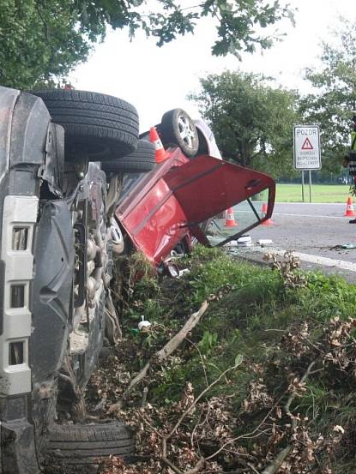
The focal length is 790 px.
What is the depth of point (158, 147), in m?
6.58
